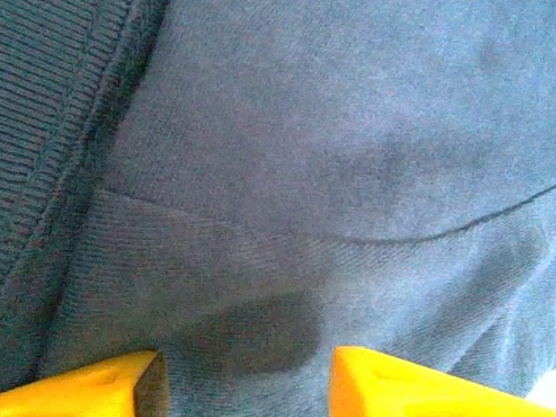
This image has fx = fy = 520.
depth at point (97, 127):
7.0cm
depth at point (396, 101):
11.0cm
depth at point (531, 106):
15.0cm
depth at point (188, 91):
7.8cm
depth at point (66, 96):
6.8cm
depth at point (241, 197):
8.7cm
